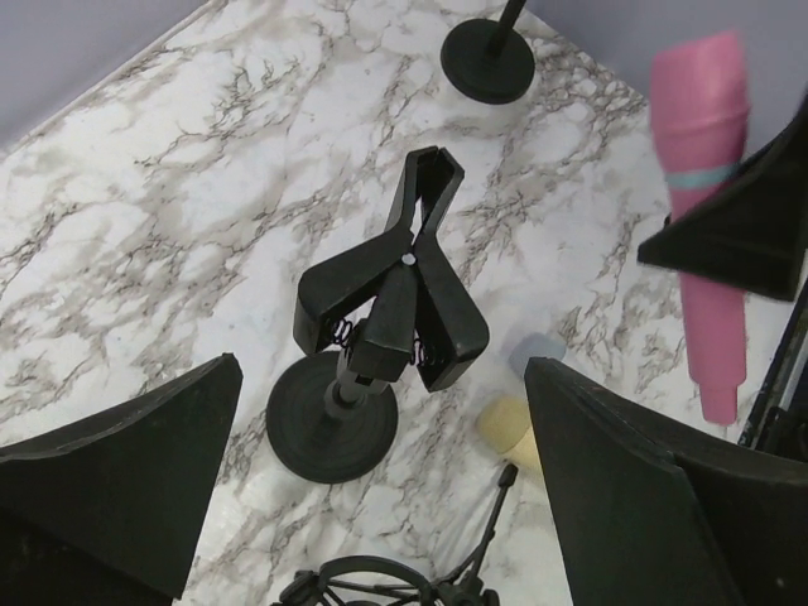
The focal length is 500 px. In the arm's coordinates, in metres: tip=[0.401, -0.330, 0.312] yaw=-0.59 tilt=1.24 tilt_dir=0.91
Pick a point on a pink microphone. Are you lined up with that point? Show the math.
Pink microphone: at (700, 104)
Spot straight below the gripper: (386, 371)
Gap right in the picture: about 0.153 m
Gap up in the picture: about 0.141 m
Picture right, in the arm's axes = (cos(yaw), sin(yaw)) = (cos(-0.59), sin(-0.59)) = (0.831, -0.556)
Picture up, in the arm's axes = (-sin(yaw), cos(yaw)) = (0.556, 0.831)
Move = gap right * picture right + gap up * picture up = 0.153 * (0.831, -0.556) + 0.141 * (0.556, 0.831) = (0.206, 0.032) m
Target = tip + move = (0.401, -0.330) + (0.206, 0.032) = (0.607, -0.298) m
Length of the move = sqrt(0.206^2 + 0.032^2) = 0.208 m
Lined up (within 0.02 m)? 0.208 >= 0.02, so no
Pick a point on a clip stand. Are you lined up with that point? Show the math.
Clip stand: at (332, 409)
Spot straight below the gripper: (386, 371)
Gap right in the picture: about -0.008 m
Gap up in the picture: about 0.012 m, ignoring height (the point only appears below the landing spot because of the viewpoint)
Picture right, in the arm's axes = (cos(yaw), sin(yaw)) = (cos(-0.59), sin(-0.59)) = (0.831, -0.556)
Picture up, in the arm's axes = (-sin(yaw), cos(yaw)) = (0.556, 0.831)
Move = gap right * picture right + gap up * picture up = -0.008 * (0.831, -0.556) + 0.012 * (0.556, 0.831) = (0.000, 0.014) m
Target = tip + move = (0.401, -0.330) + (0.000, 0.014) = (0.401, -0.316) m
Length of the move = sqrt(0.000^2 + 0.014^2) = 0.014 m
Lined up (within 0.02 m)? 0.014 < 0.02, so yes
